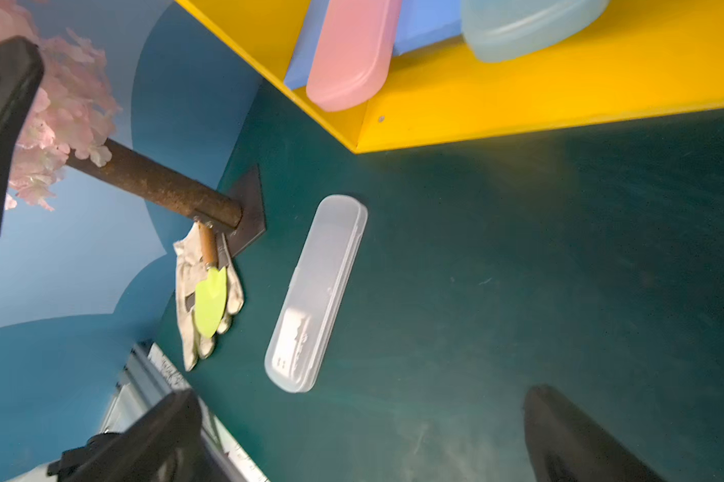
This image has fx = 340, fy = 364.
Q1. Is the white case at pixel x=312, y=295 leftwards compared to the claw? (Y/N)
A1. Y

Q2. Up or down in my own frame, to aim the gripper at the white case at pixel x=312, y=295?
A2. down

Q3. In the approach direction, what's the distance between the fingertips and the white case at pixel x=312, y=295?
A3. 0.266 meters

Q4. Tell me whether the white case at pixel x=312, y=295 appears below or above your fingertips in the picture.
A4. above

